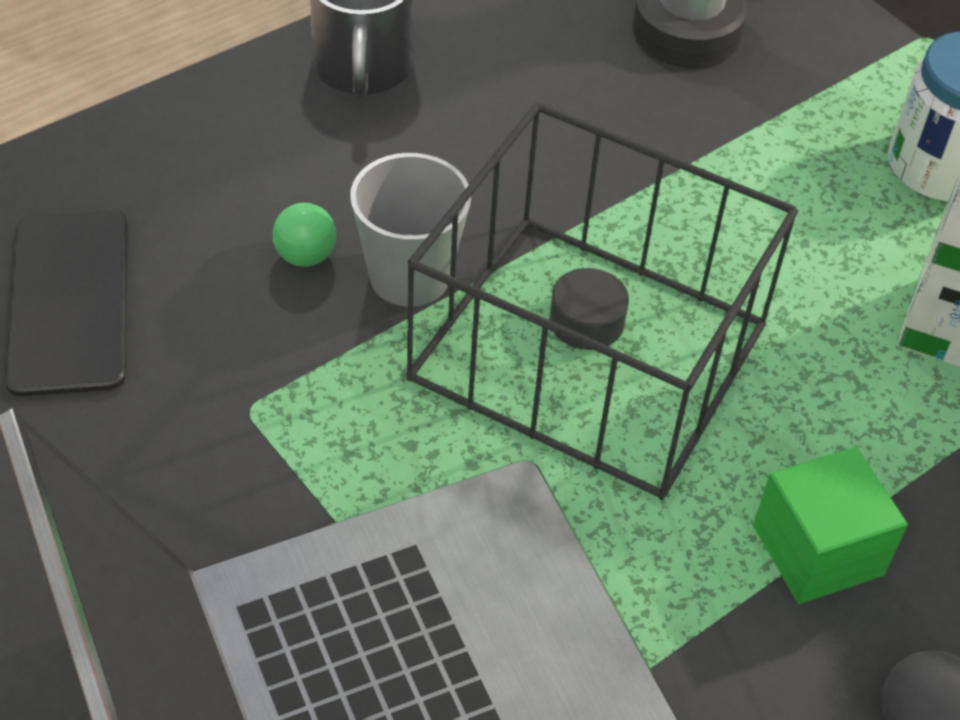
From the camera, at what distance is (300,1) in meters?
2.648

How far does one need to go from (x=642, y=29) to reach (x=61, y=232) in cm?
46.8

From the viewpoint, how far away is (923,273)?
3.432 feet

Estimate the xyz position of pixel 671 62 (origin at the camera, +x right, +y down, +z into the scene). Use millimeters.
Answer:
(148, -230, 1237)

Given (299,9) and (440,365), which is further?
(299,9)

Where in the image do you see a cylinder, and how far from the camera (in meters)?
[590, 305], 1.047 meters

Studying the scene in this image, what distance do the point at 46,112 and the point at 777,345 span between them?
1675 millimetres

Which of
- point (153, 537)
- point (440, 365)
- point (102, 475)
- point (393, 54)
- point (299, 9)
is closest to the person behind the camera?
point (153, 537)

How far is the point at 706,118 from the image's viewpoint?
120.7cm

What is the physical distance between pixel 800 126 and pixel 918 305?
0.223 metres

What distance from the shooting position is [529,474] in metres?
0.979

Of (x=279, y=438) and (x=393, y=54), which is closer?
(x=279, y=438)

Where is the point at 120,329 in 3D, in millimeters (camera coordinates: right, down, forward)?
(-234, -20, 1042)

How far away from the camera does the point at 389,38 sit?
1.173 m

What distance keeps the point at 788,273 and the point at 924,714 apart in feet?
1.180

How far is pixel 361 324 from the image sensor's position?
106.5 cm

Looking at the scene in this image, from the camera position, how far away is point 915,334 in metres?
1.058

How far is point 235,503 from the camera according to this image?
0.972m

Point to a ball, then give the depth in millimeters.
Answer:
[304,234], 1063 millimeters
